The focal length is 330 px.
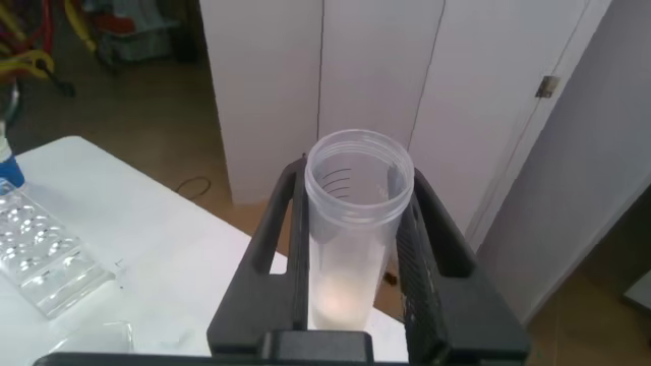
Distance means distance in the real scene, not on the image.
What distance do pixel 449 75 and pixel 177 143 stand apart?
1735mm

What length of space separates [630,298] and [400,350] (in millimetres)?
1347

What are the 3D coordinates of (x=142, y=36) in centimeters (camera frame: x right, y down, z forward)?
(-170.8, -143.2, 309.9)

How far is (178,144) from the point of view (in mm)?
2077

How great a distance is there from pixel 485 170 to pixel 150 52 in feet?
11.239

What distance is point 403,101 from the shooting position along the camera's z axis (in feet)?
3.620

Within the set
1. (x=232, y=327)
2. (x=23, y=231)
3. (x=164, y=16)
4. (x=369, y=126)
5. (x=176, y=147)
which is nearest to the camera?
(x=232, y=327)

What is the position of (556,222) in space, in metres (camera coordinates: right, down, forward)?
(0.655, 0.098, 0.917)

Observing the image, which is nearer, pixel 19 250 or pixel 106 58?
pixel 19 250

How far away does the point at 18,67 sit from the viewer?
7.204ft

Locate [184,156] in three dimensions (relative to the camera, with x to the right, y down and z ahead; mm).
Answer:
(-839, -189, 1996)

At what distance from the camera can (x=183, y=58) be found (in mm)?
3249

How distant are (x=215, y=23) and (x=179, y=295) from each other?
0.963 meters

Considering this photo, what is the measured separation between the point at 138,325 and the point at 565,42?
821mm

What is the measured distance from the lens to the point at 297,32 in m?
1.145

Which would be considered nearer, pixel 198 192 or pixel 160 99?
pixel 198 192

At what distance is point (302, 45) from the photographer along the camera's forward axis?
117.7 centimetres

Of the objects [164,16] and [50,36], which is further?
[164,16]

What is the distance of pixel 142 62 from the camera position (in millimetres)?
3080

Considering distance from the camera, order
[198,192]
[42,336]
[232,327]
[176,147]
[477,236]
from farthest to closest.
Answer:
1. [176,147]
2. [198,192]
3. [477,236]
4. [42,336]
5. [232,327]

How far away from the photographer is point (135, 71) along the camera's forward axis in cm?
290.1

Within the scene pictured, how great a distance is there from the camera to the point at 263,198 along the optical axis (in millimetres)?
1625

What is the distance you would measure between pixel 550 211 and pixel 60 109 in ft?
9.905
